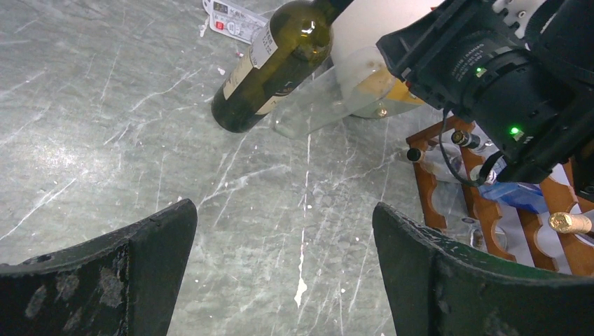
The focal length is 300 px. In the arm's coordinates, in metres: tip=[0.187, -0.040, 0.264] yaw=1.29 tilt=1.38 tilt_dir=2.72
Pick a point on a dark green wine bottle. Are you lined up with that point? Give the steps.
Dark green wine bottle: pixel (289, 48)
Where the gripper would land if it went straight down: (157, 264)
Error right in the image ≈ 0.048 m
Error up in the image ≈ 0.199 m
Image right, in the arm's axes = (cos(yaw), sin(yaw)) = (cos(1.29), sin(1.29)) = (0.277, 0.961)
Image up, in the arm's axes = (-sin(yaw), cos(yaw)) = (-0.961, 0.277)
Move = error right · image right + error up · image up = 0.048 · (0.277, 0.961) + 0.199 · (-0.961, 0.277) = (-0.178, 0.101) m
Goal = tip + move = (0.187, -0.040) + (-0.178, 0.101) = (0.009, 0.061) m
Length of the move = √((-0.178)² + 0.101²) = 0.205 m
Lined up (within 0.02 m)? 0.205 ≥ 0.02, so no
